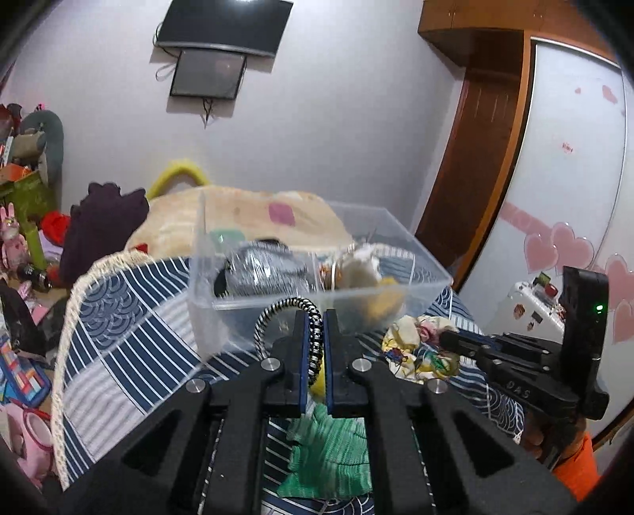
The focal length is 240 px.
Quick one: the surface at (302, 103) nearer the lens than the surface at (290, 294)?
No
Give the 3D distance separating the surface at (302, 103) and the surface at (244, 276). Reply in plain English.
Straight line: 1.535 m.
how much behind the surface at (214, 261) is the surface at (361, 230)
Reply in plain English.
Approximately 0.088 m.
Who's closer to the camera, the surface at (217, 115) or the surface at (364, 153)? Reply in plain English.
The closer one is the surface at (217, 115).
